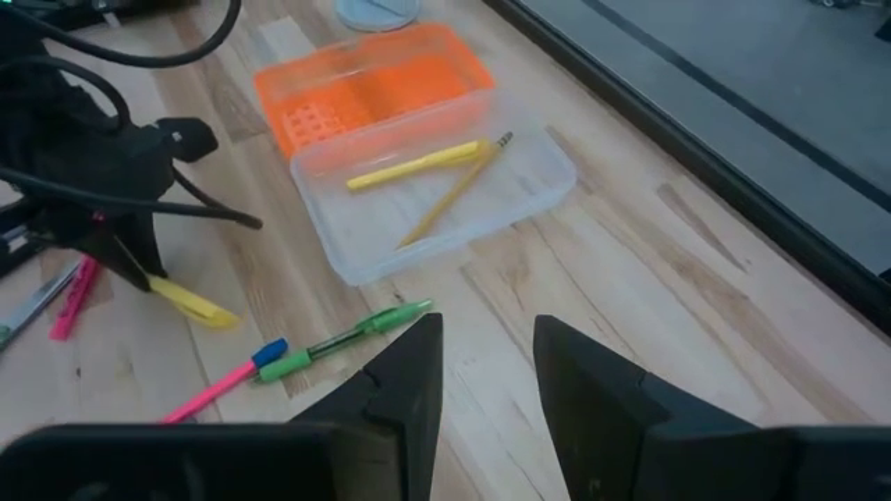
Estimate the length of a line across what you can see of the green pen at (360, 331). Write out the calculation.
Real span ~ 13.5 cm
Opposite edges: (256, 377), (431, 300)
Span in pixels = sqrt((431 - 256)**2 + (377 - 300)**2) = 191 px
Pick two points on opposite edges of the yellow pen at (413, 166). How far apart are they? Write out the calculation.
Real span ~ 13.3 cm
Opposite edges: (347, 184), (485, 147)
Span in pixels = sqrt((485 - 347)**2 + (184 - 147)**2) = 143 px
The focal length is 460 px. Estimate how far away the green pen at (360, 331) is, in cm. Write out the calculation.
Distance from the camera = focal length * real span / span in pixels = 460 * 13.5 / 191 = 32.5 cm
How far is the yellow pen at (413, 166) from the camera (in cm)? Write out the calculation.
Distance from the camera = focal length * real span / span in pixels = 460 * 13.3 / 143 = 42.8 cm
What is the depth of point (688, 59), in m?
1.831
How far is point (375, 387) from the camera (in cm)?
6.9
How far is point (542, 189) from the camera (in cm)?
41.1
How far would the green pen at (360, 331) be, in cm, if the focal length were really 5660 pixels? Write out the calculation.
Distance from the camera = focal length * real span / span in pixels = 5660 * 13.5 / 191 = 400.1 cm
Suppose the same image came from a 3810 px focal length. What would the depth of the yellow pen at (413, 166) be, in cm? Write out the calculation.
Distance from the camera = focal length * real span / span in pixels = 3810 * 13.3 / 143 = 354.4 cm
